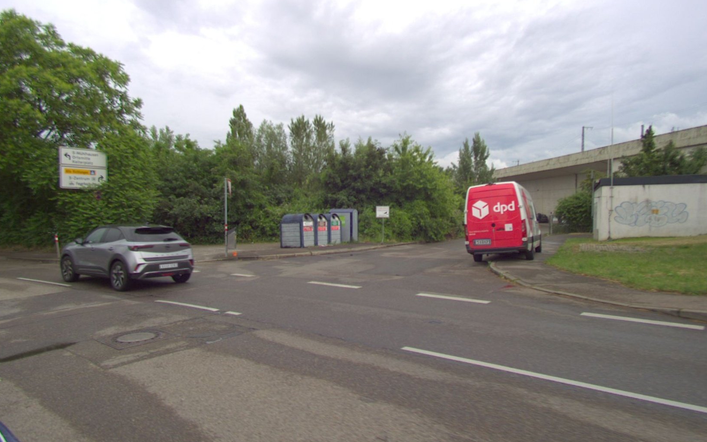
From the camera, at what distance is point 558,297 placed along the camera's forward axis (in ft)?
27.6

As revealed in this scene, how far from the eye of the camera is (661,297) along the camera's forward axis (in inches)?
301

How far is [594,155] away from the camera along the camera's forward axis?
199 ft

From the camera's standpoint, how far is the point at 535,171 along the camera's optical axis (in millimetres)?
76165

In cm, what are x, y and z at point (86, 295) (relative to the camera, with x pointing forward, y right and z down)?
(911, -576, 156)

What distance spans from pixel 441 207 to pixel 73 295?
23.9 metres

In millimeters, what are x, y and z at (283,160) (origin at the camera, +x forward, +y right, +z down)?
(31072, -5109, -4251)

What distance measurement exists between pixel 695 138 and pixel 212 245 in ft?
171

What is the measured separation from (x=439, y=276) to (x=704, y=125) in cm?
4708

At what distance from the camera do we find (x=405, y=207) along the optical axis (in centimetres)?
2958

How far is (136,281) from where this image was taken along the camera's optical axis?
9.18 m

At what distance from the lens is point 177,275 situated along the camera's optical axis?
9.14 meters

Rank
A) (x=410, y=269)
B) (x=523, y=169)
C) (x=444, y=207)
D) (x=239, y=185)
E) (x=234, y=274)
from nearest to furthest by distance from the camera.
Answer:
1. (x=234, y=274)
2. (x=410, y=269)
3. (x=239, y=185)
4. (x=444, y=207)
5. (x=523, y=169)

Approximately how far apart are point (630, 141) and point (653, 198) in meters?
35.1

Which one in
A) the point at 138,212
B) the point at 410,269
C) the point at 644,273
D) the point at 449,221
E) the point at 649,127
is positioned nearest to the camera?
the point at 644,273

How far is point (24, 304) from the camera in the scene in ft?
26.5

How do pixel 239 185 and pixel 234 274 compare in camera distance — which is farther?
pixel 239 185

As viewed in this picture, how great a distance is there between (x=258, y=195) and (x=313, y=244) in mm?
9131

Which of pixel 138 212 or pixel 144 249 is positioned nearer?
pixel 144 249

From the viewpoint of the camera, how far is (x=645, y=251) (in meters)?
16.3

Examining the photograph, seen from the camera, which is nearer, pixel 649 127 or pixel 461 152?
pixel 649 127

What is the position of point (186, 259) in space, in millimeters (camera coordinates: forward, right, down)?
(9319, -3662, 809)

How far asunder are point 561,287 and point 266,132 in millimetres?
30344
